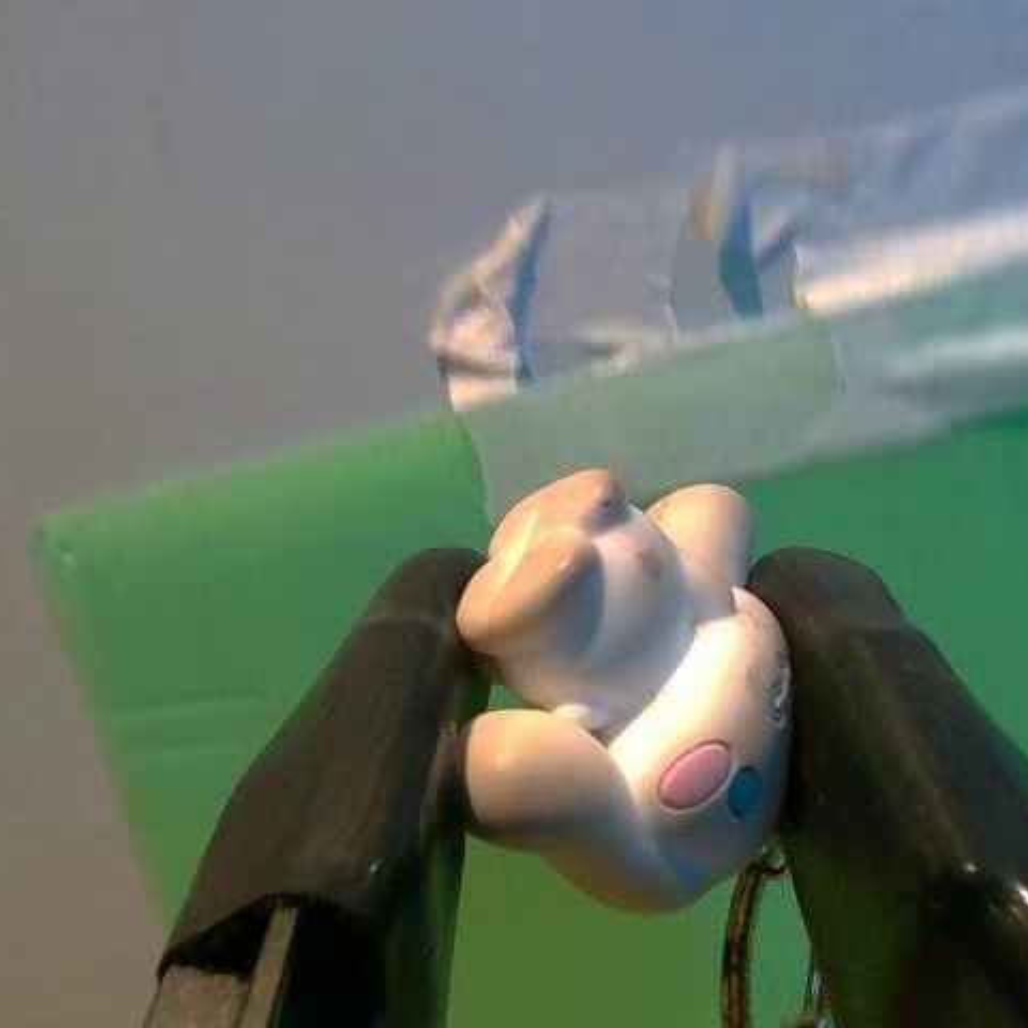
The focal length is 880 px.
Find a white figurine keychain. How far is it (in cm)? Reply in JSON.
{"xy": [622, 720], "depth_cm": 7.7}
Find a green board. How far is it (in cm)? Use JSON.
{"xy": [238, 622], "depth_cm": 15.5}
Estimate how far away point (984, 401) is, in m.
0.124
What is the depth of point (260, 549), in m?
0.151
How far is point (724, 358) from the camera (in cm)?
13.1
